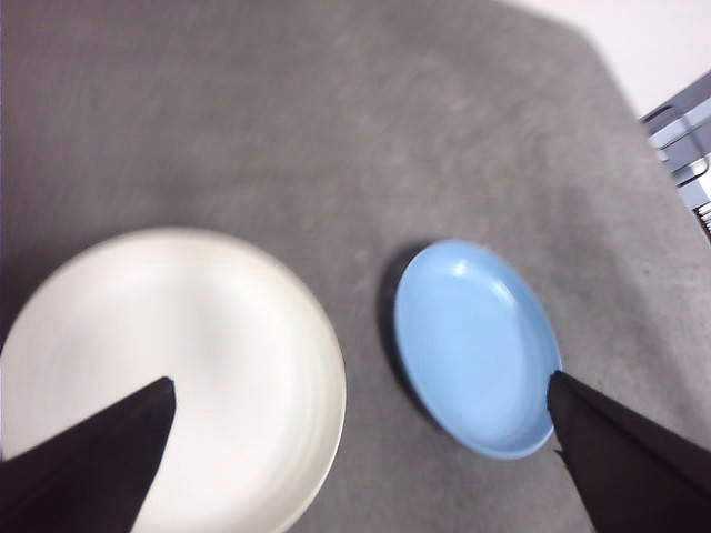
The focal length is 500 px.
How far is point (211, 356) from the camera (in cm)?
34.0
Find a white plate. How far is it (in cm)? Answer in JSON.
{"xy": [191, 305], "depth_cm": 34.7}
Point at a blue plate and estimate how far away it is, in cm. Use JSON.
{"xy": [478, 344], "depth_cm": 47.6}
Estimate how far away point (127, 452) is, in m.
0.101
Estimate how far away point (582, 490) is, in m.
0.107
